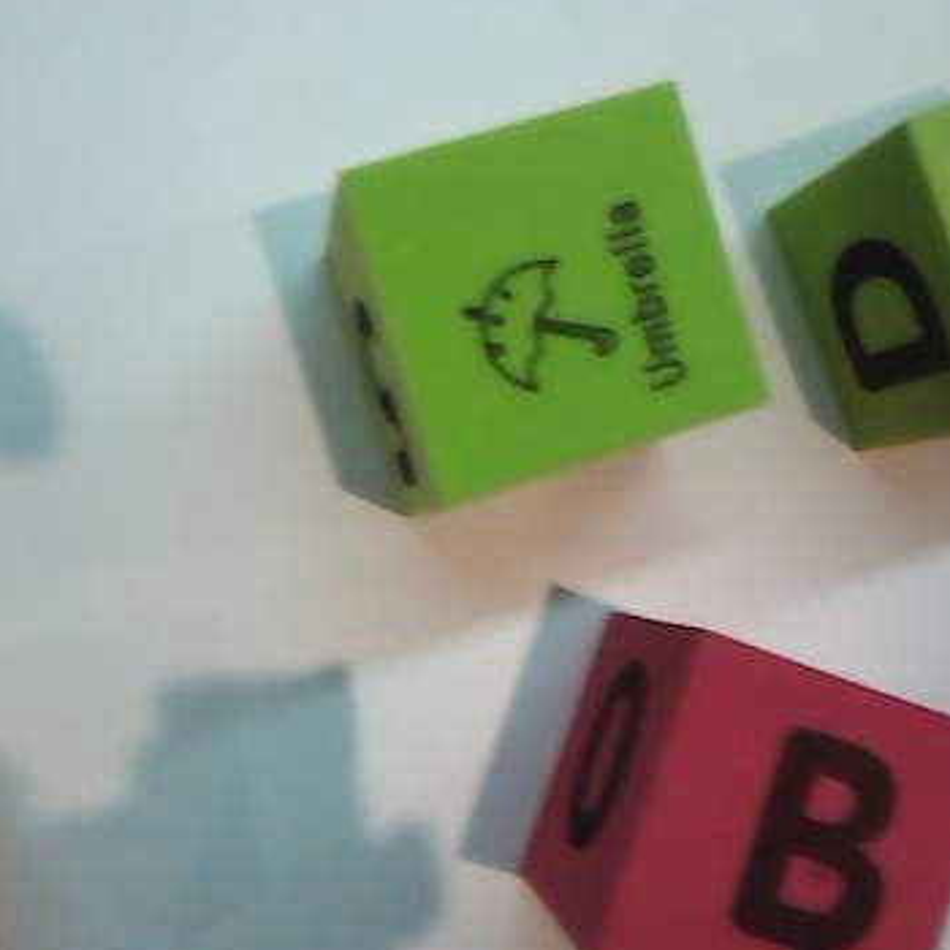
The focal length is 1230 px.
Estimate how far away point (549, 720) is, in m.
0.225
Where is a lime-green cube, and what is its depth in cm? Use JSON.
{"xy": [530, 272], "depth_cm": 17.6}
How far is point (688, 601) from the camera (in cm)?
23.1
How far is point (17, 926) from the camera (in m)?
0.206
